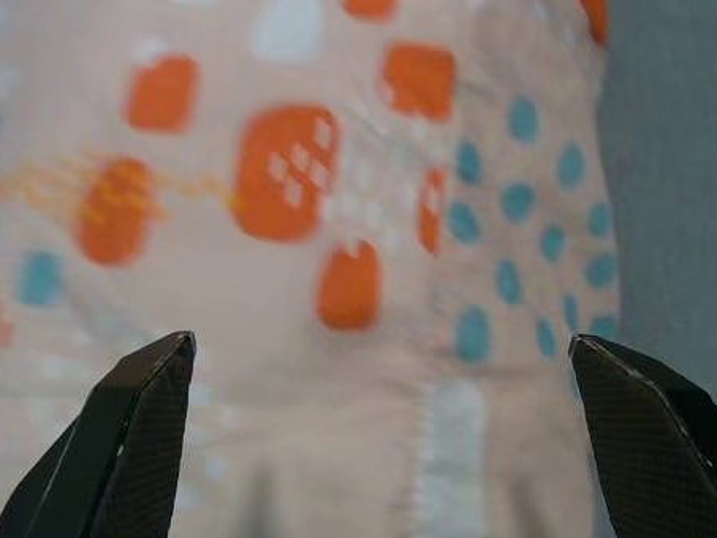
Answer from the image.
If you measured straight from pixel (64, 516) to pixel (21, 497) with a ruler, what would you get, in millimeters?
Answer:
They're about 6 millimeters apart.
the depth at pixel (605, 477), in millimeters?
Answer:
It's about 103 millimeters away.
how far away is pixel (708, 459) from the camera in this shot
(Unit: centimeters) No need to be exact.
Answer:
It's 8 centimeters away.
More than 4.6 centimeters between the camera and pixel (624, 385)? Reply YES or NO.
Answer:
YES
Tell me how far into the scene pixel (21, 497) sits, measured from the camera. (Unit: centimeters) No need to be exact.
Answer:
I'd say 7 centimeters.
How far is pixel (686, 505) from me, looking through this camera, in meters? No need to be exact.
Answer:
It's 0.08 meters away.
